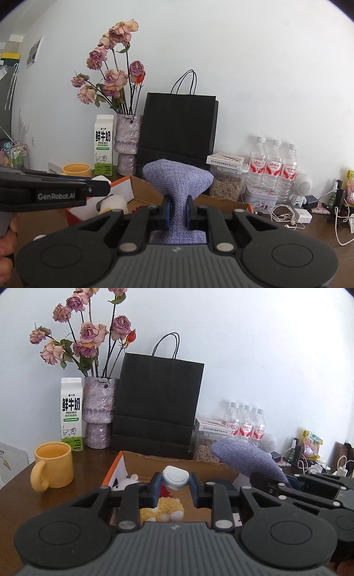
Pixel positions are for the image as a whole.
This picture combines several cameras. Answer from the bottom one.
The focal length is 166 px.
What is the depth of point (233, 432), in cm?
60.0
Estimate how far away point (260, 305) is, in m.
0.496
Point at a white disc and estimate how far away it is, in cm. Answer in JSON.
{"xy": [176, 478], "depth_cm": 14.5}
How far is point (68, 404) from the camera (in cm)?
41.4
